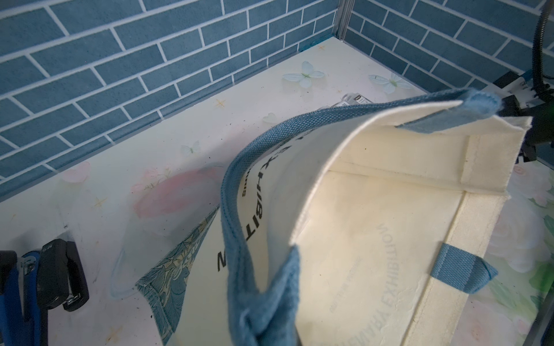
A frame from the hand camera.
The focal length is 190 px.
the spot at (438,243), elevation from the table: 12.8 cm
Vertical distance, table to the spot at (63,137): 3.3 cm
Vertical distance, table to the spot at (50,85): 12.0 cm
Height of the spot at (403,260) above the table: 11.5 cm
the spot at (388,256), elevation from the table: 11.8 cm
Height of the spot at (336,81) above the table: 0.0 cm
